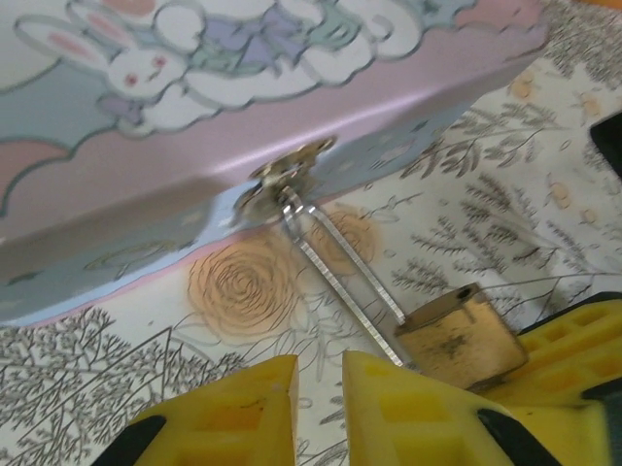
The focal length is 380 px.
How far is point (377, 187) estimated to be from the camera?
0.535 ft

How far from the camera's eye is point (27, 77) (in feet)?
0.211

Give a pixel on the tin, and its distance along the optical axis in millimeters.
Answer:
(194, 147), 68 millimeters

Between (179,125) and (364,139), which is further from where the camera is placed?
(364,139)

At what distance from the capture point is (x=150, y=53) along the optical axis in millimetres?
71

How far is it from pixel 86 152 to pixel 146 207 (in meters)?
0.013

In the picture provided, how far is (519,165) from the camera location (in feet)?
0.617

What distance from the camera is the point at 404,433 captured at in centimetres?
5.9

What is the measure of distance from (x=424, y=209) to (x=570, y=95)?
12.9 cm

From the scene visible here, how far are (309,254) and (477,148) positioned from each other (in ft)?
0.338

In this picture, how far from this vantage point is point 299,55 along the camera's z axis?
3.15 inches

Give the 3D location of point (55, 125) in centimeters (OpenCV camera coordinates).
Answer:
(-4.4, -1.8, 6.3)

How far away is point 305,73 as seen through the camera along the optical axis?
0.260 feet

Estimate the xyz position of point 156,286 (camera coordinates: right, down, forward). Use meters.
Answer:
(-0.054, 0.018, 0.129)

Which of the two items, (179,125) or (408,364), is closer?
(179,125)

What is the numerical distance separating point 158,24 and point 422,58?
0.058 metres

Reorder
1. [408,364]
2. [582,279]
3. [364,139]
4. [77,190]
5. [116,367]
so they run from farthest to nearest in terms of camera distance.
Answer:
[582,279] → [408,364] → [116,367] → [364,139] → [77,190]

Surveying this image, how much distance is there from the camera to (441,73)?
89 mm
